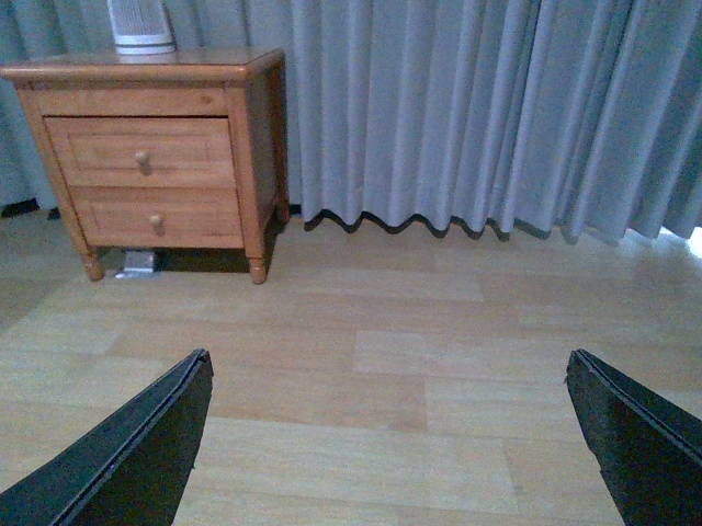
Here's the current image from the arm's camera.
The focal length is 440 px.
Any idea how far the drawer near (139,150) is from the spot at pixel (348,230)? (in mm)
That's roughly 635 mm.
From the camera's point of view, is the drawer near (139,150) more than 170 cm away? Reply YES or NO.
NO
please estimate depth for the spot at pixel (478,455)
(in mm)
I'd say 688 mm.
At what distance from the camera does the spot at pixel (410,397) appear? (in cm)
Roughly 79.2 cm.
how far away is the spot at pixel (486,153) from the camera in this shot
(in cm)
108.9 cm from the camera.
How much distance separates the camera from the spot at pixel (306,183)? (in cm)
About 119.9 cm.
